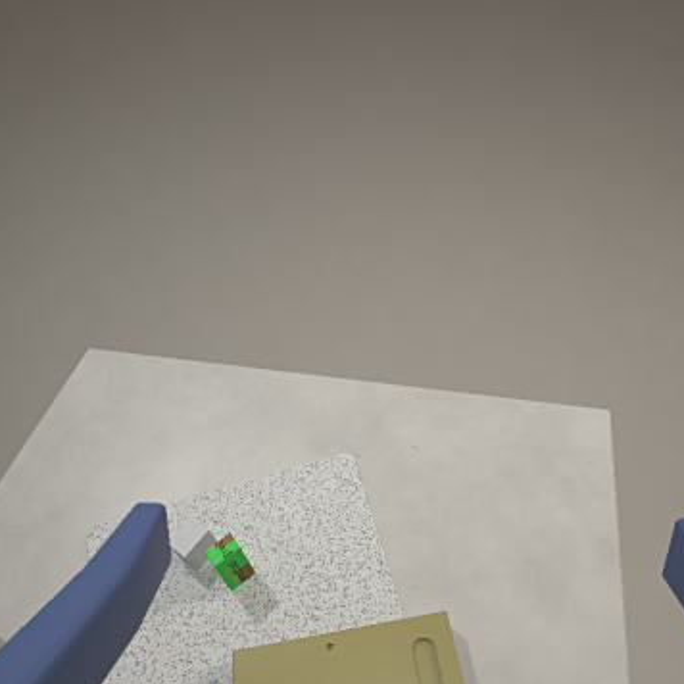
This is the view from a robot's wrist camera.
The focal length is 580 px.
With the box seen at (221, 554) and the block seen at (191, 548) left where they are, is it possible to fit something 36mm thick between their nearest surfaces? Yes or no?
no
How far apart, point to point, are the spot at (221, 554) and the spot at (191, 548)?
~40mm
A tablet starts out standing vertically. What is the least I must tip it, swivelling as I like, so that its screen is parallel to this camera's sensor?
~48 degrees
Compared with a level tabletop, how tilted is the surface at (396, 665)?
~0 degrees
